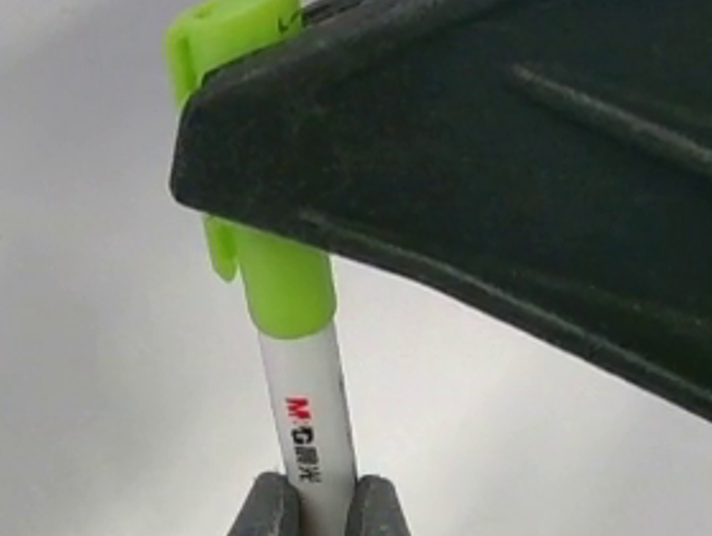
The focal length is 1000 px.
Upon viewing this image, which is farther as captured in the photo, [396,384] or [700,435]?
[700,435]

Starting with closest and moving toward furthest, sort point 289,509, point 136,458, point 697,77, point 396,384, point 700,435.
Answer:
point 697,77 → point 289,509 → point 136,458 → point 396,384 → point 700,435

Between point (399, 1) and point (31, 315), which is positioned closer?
point (399, 1)

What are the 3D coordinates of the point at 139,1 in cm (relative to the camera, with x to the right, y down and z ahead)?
(-7.7, -9.4, 37.0)

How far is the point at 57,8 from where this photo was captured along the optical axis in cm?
35.6

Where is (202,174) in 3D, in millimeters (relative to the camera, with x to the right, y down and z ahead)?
(-16, -9, 105)

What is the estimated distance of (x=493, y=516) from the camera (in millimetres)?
340

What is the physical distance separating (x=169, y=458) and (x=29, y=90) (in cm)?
13.1

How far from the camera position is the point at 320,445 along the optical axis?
0.132m

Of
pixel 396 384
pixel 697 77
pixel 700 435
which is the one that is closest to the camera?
pixel 697 77

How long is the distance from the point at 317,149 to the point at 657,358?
0.040 m

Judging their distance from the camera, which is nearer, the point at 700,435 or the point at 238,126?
the point at 238,126

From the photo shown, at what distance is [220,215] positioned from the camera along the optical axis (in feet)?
0.354

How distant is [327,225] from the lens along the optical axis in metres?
0.105

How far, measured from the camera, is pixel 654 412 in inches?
15.02

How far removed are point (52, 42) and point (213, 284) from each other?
0.100 meters

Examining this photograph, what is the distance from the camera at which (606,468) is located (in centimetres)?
36.4

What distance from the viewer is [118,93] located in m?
0.352

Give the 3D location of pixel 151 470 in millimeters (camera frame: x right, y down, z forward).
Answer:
(-63, 63, 305)

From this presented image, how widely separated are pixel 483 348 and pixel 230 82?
0.275 m

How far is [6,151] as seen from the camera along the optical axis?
329 mm

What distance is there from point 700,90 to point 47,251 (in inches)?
10.47

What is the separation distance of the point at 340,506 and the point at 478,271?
1.75 inches
